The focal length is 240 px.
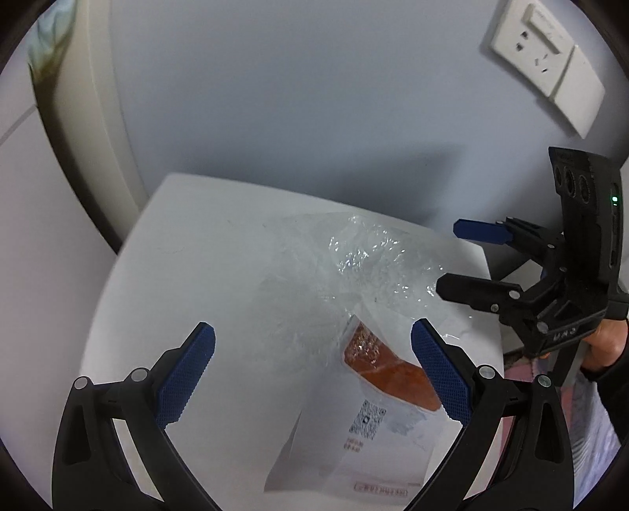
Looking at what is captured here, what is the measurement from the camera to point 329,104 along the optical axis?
0.557 ft

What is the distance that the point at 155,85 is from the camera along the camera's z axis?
14.2 cm

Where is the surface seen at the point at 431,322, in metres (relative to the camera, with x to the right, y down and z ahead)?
(0.102, 0.057, 0.186)

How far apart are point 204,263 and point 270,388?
104 mm

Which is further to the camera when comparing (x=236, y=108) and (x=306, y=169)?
(x=306, y=169)

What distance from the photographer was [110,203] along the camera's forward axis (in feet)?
0.73

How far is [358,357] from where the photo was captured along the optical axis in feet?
0.52

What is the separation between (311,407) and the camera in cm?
13.5

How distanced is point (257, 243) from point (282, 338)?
0.08 meters

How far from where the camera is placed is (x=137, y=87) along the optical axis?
13.8 centimetres

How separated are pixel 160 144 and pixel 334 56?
18.9 centimetres

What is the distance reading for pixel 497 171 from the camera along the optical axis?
0.633 feet

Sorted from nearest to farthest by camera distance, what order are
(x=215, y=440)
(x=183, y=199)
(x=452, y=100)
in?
(x=215, y=440) < (x=452, y=100) < (x=183, y=199)

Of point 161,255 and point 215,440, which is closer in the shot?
point 215,440

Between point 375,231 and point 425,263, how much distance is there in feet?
0.20

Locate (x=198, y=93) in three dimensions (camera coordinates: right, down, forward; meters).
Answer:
(-0.099, -0.140, 0.157)

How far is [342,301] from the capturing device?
0.593ft

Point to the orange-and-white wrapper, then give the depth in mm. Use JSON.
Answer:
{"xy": [387, 386], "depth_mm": 149}
